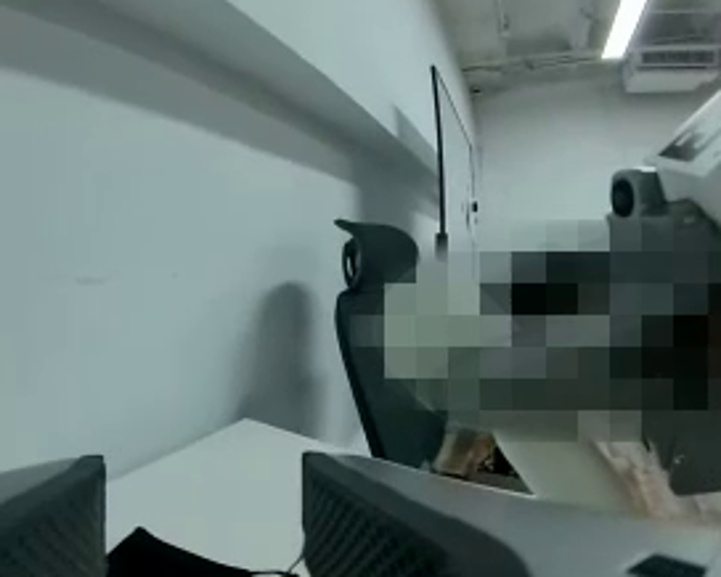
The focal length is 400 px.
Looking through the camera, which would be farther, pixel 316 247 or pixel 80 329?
pixel 316 247

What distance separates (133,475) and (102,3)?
0.725m

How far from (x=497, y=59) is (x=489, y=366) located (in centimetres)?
455.7

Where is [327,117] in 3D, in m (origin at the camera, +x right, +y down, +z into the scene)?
(-0.074, -0.488, 1.108)

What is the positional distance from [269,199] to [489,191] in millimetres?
4052

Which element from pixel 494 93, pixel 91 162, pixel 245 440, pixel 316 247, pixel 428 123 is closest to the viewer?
pixel 91 162

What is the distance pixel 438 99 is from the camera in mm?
1300

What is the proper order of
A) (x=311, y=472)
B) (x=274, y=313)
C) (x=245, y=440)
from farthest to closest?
(x=274, y=313), (x=245, y=440), (x=311, y=472)

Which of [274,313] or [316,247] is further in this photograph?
[316,247]

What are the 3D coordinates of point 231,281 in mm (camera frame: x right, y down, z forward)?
(-256, -12, 783)

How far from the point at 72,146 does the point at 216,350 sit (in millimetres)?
469

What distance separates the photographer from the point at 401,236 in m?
1.047

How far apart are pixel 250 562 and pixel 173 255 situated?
0.485 metres

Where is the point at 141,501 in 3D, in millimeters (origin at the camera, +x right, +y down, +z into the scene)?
(-257, 284, 427)

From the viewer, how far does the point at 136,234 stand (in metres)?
0.546

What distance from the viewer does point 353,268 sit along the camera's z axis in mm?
951

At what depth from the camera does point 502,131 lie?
444.0 cm

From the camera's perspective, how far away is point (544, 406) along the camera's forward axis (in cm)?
14.0

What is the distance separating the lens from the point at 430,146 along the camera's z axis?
1915mm

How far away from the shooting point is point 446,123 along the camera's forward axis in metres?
1.411

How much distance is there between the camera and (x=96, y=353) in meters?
0.487

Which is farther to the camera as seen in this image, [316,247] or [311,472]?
[316,247]

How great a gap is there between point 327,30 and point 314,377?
921 mm
